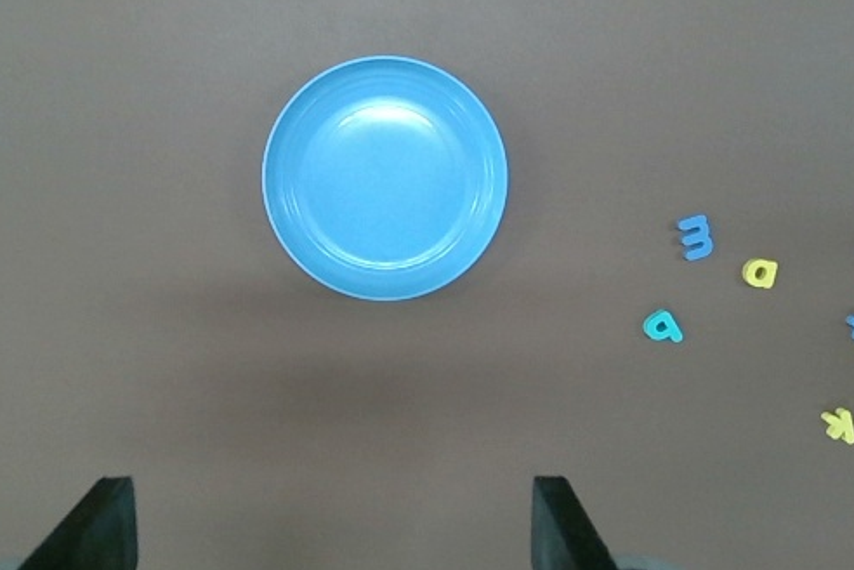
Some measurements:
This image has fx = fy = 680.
Which way is the blue plate at 386,167 from the hand, and how far along each of the hand's axes?
Options: 1.6 cm right, 8.5 cm up, 40.5 cm forward | 1.6 cm right, 8.5 cm down, 40.5 cm forward
Answer:
1.6 cm right, 8.5 cm up, 40.5 cm forward
